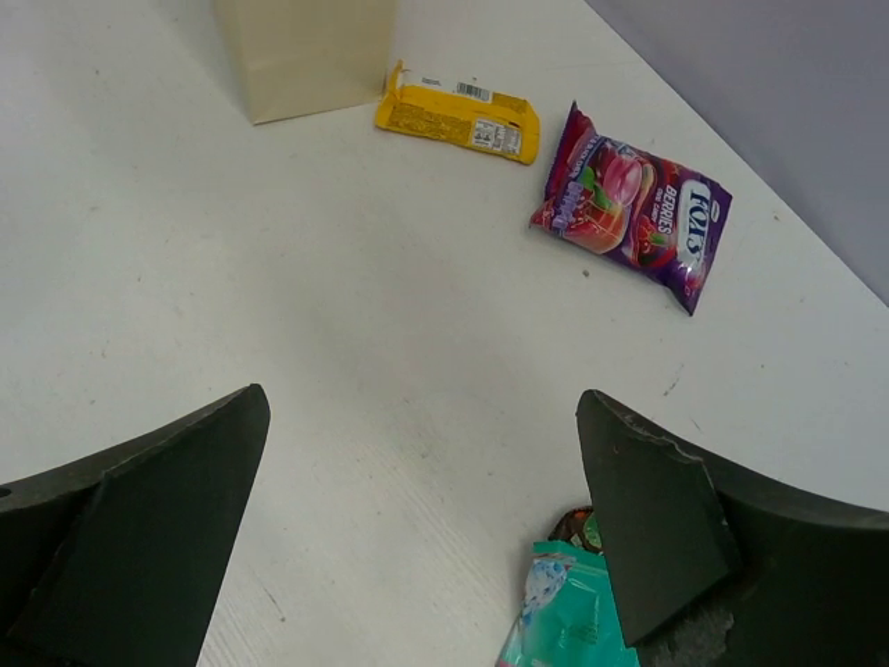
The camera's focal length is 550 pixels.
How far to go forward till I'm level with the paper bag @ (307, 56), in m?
0.324
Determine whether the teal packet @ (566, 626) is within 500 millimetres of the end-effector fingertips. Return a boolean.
True
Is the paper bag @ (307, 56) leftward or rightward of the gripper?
left
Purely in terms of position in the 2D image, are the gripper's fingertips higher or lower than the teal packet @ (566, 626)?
Higher
